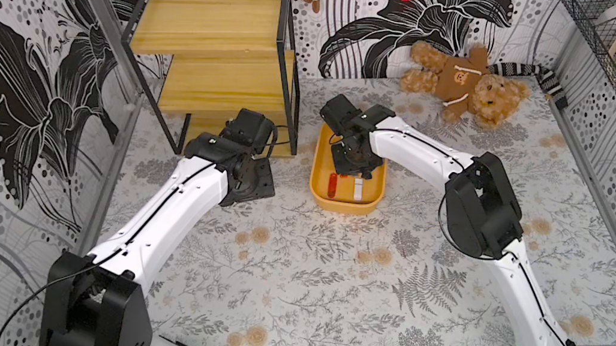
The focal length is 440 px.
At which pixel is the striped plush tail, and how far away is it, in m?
(549, 81), 1.227 m
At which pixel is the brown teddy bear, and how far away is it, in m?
(464, 84), 1.117 m
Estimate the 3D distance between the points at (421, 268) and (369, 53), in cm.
59.0
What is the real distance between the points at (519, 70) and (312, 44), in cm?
58.2
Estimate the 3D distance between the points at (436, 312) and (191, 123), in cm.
72.6
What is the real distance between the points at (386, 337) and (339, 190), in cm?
32.1
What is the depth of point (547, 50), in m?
1.204
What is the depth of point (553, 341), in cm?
63.9
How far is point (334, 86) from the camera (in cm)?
123.6
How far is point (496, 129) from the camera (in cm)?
111.3
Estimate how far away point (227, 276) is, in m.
0.892
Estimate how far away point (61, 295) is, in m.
0.427
